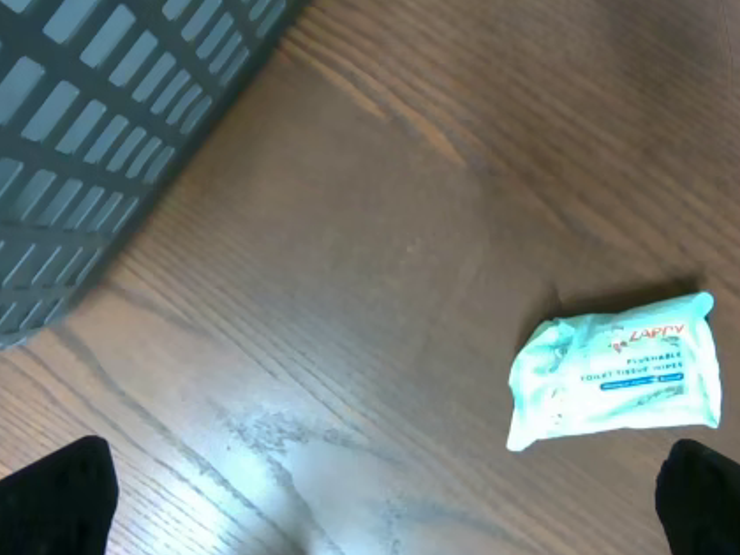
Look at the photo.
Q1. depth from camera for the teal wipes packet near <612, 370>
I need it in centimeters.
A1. 33.7 centimeters

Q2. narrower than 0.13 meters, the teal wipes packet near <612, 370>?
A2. Yes

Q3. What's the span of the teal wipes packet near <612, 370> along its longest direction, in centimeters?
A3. 12.0 centimeters

